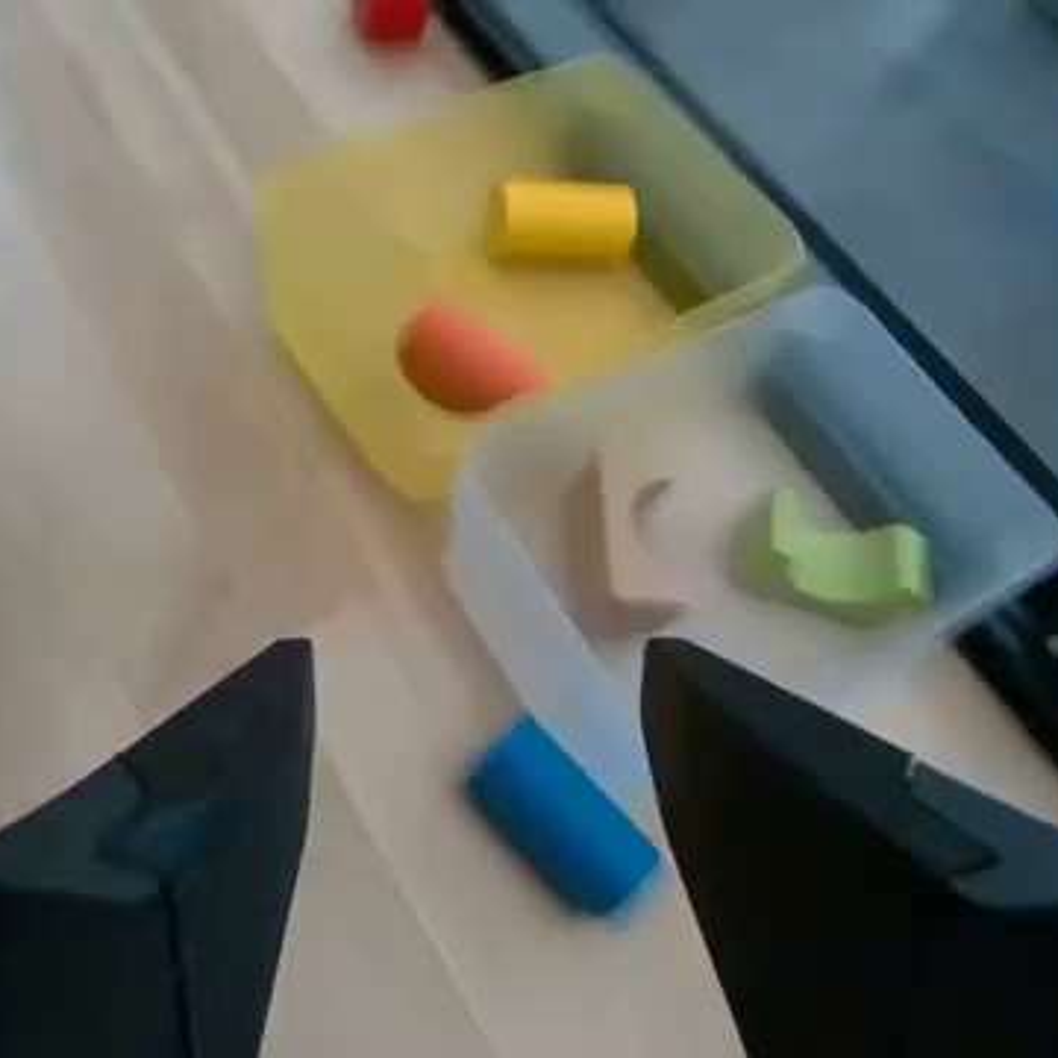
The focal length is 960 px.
How long is the yellow block at pixel x=559, y=221, as best you can tell? A rough figure will do. Write numbers in words.
six centimetres
Please tell me the depth of the yellow block at pixel x=559, y=221 as seen from the camera. A rough figure will do. Write numbers in words.
forty-one centimetres
The yellow block at pixel x=559, y=221: how wide? A rough figure will do. Write numbers in words.
three centimetres
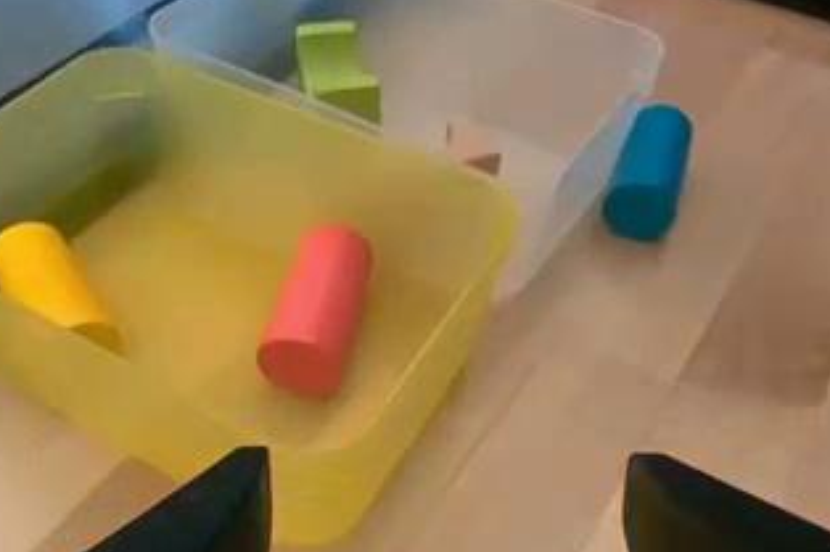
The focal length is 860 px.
Please tell me the depth of the yellow cylinder as seen from the camera. A rough figure will do. Write numbers in words.
thirty centimetres
The blue block at pixel x=648, y=172: how wide? A rough figure will do. Write numbers in words.
three centimetres
